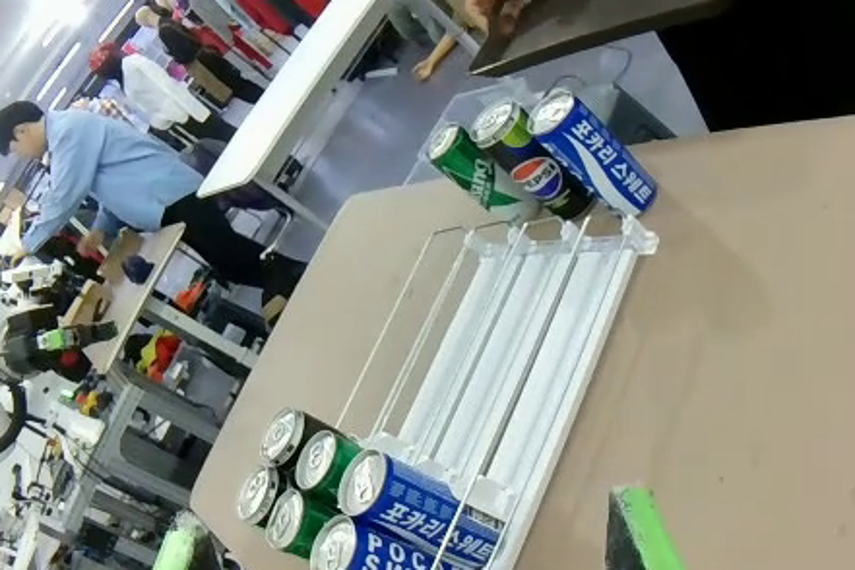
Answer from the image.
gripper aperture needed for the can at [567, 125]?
4.7 cm

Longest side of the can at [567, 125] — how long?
13.6 cm

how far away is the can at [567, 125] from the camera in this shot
57.9 cm

